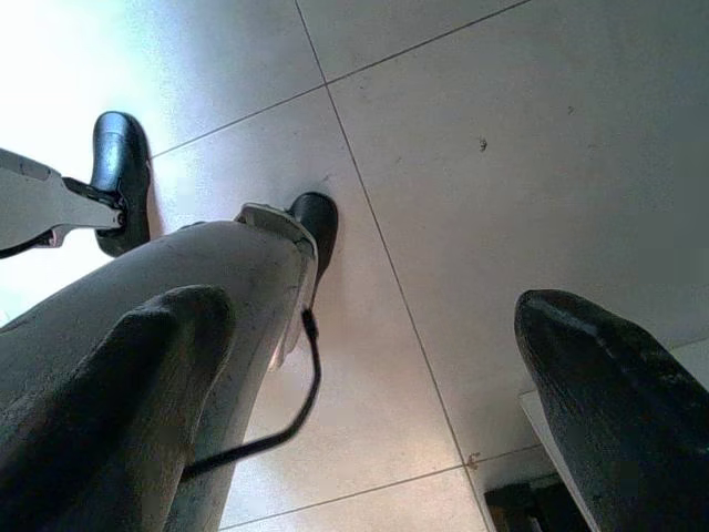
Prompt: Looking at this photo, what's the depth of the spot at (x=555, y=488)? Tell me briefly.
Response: About 64.7 centimetres from the camera.

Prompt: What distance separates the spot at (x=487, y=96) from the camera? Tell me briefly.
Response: Roughly 55.2 centimetres from the viewpoint.

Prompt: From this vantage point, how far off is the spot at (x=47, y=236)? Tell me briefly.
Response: Close to 45.2 centimetres.

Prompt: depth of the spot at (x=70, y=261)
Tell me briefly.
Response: Roughly 64.8 centimetres from the viewpoint.

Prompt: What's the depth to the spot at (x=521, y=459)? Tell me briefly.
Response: 65.7 centimetres.

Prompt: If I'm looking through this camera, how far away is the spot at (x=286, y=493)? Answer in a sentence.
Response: It's roughly 70.3 centimetres from the lens.

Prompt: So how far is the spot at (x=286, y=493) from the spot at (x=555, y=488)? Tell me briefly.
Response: Looks like 40.4 centimetres.

